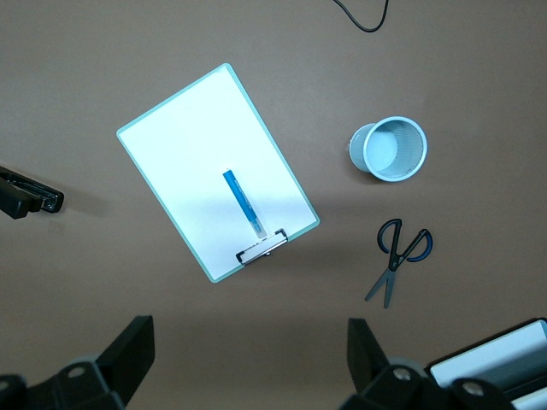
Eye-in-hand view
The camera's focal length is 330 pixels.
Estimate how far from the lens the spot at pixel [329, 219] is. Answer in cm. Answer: 57.4 centimetres.
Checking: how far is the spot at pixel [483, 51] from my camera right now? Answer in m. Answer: 0.530 metres.
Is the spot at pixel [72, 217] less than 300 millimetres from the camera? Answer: No.
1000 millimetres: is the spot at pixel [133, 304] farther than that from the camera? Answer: No.
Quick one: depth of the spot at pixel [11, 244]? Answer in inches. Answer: 22.9 inches.
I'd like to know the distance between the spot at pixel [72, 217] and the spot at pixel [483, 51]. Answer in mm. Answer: 744 millimetres.
